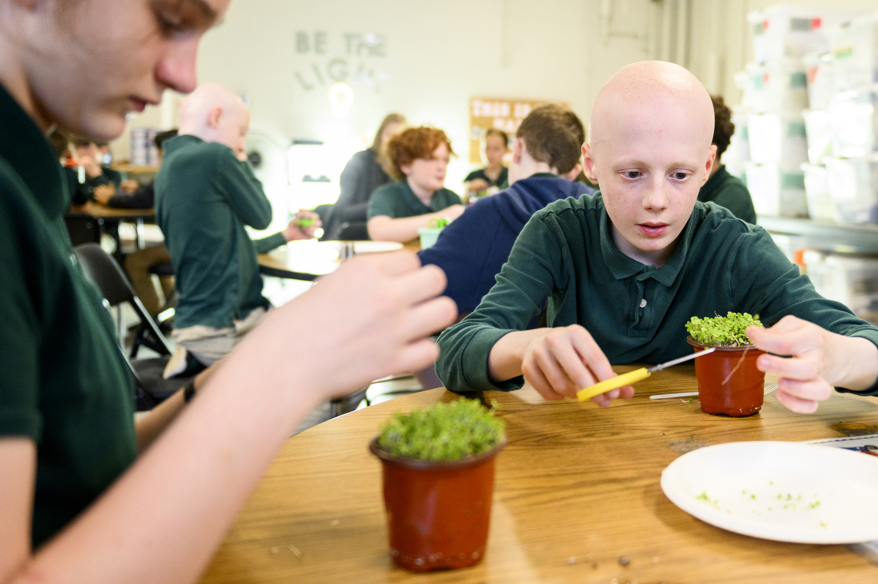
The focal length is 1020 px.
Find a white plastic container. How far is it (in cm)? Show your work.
Pixel: (791, 30)
Edge pixels: (753, 39), (854, 15)
Size in the image = √((854 - 753)² + (39 - 15)²) = 104 px
Physical size ≈ 34.4 cm
Depth = focal length · physical size / size in the image = 1020 · 34.4 / 104 = 337.4 cm
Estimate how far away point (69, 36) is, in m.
0.723
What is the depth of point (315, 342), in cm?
73.0
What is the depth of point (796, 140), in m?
3.433
